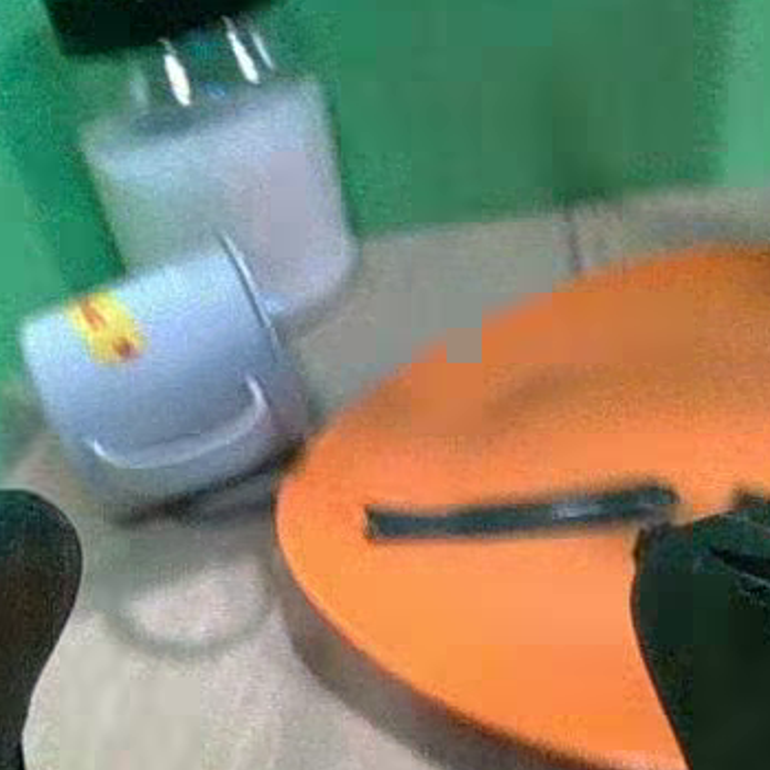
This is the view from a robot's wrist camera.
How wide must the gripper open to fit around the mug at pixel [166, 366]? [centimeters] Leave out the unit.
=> 8.3
